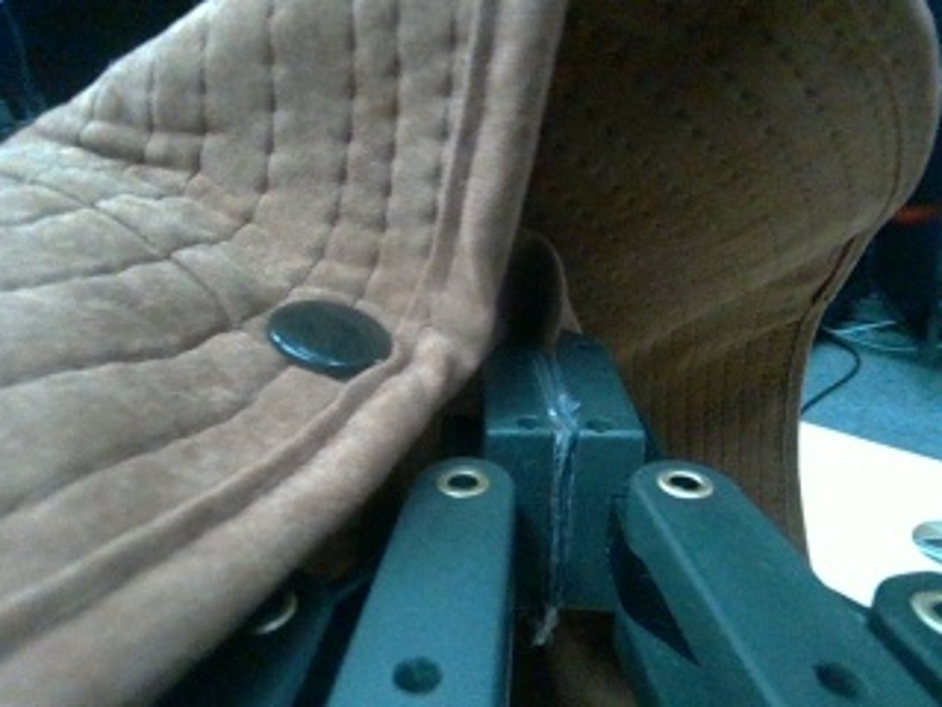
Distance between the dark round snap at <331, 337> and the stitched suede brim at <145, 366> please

2.2 cm

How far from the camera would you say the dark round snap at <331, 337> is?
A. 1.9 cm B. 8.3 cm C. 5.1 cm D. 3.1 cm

B

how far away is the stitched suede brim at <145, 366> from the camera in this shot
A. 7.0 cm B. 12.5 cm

A

